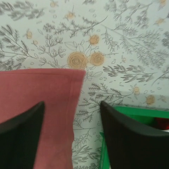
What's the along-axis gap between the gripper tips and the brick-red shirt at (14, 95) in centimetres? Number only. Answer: 7.4
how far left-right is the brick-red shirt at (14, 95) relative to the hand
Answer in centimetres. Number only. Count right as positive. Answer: -11.3
